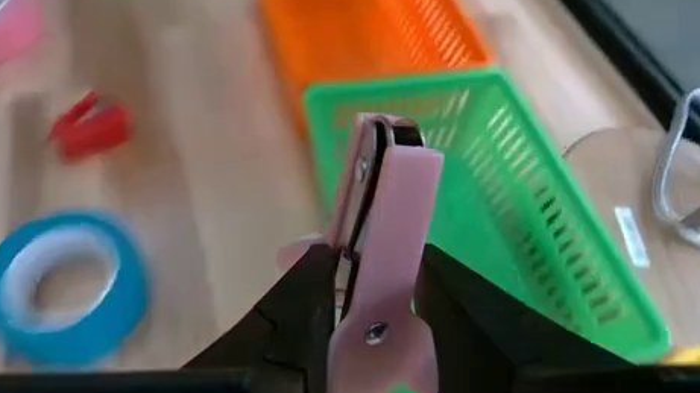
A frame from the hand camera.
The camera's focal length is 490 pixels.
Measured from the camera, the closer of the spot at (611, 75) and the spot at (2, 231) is the spot at (2, 231).
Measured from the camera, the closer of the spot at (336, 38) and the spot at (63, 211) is the spot at (63, 211).
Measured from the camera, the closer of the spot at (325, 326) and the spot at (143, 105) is the spot at (325, 326).
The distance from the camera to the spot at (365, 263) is 92 mm.
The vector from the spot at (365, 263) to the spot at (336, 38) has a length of 271 mm.
